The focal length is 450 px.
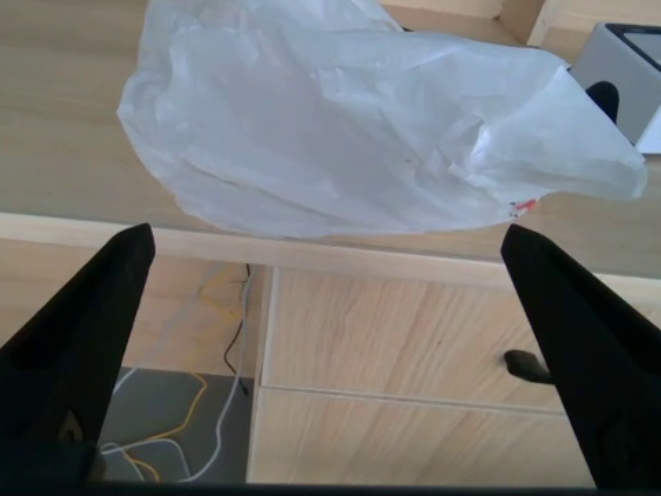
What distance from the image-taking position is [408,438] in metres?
0.422

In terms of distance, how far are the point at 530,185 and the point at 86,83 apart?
0.328 metres

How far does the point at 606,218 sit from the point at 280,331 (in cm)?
22.6

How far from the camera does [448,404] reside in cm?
37.9

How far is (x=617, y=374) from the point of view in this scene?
8.8cm

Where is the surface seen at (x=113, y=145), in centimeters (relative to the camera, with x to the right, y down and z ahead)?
(-13.8, -6.5, 28.4)

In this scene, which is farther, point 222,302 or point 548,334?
point 222,302

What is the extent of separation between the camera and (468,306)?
11.44 inches

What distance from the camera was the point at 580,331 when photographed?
3.93 inches

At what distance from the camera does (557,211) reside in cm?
30.8

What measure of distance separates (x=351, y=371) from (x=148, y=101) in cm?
23.6

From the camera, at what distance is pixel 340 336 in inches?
12.33

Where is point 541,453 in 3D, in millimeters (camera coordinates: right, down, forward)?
(203, 198, 449)

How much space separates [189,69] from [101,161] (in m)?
0.129

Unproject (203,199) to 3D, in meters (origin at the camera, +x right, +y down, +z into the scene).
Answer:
(-0.055, -0.021, 0.195)

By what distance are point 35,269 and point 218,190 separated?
0.963 meters

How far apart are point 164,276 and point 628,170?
36.23 inches

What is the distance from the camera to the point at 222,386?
1.189 meters

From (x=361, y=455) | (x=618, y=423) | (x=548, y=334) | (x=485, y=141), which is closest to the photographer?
(x=618, y=423)

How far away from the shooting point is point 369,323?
0.303 metres

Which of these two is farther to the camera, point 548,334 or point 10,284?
point 10,284

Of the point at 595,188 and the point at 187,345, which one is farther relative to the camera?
the point at 187,345

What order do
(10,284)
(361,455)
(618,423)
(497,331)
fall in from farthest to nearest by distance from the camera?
1. (10,284)
2. (361,455)
3. (497,331)
4. (618,423)
